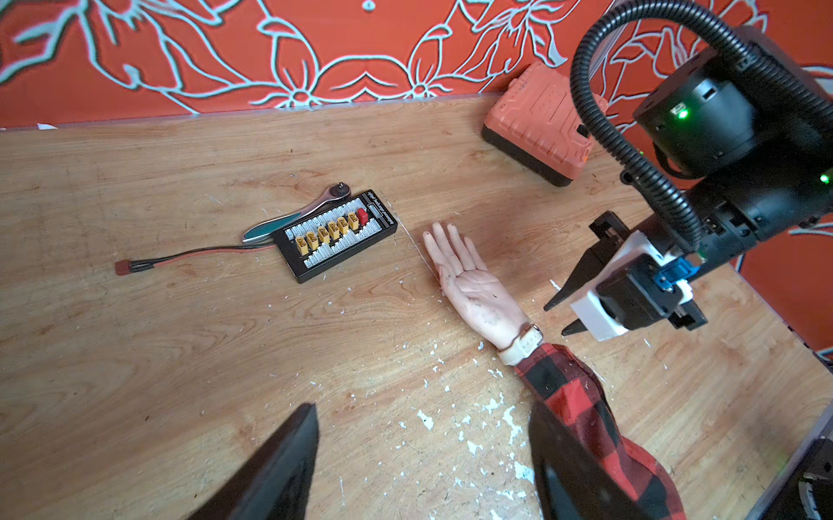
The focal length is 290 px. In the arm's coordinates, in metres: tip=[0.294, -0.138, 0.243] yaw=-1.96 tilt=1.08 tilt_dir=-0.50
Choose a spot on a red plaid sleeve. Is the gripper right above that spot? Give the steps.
Red plaid sleeve: pixel (559, 378)
Going straight down, the gripper lands at: (371, 446)
Gap right in the picture ≈ 0.184 m
Gap up in the picture ≈ 0.057 m
Picture right, in the arm's axes = (cos(yaw), sin(yaw)) = (cos(-1.96), sin(-1.96)) = (-0.379, -0.925)
Picture up, in the arm's axes = (-sin(yaw), cos(yaw)) = (0.925, -0.379)
Move = gap right * picture right + gap up * picture up = 0.184 * (-0.379, -0.925) + 0.057 * (0.925, -0.379) = (-0.017, -0.192) m
New position = tip + move = (0.294, -0.138) + (-0.017, -0.192) = (0.277, -0.330) m
Length of the move = sqrt((-0.017)^2 + (-0.192)^2) = 0.193 m
Lined up (within 0.02 m)? 0.193 >= 0.02, so no
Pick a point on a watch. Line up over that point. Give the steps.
Watch: pixel (530, 338)
Going straight down, the gripper lands at: (371, 446)
Gap right in the picture ≈ 0.160 m
Gap up in the picture ≈ 0.094 m
Picture right, in the arm's axes = (cos(yaw), sin(yaw)) = (cos(-1.96), sin(-1.96)) = (-0.379, -0.925)
Picture up, in the arm's axes = (-sin(yaw), cos(yaw)) = (0.925, -0.379)
Move = gap right * picture right + gap up * picture up = 0.160 * (-0.379, -0.925) + 0.094 * (0.925, -0.379) = (0.026, -0.184) m
New position = tip + move = (0.294, -0.138) + (0.026, -0.184) = (0.320, -0.322) m
Length of the move = sqrt(0.026^2 + (-0.184)^2) = 0.186 m
Lined up before moving (within 0.02 m)? 0.186 >= 0.02, so no
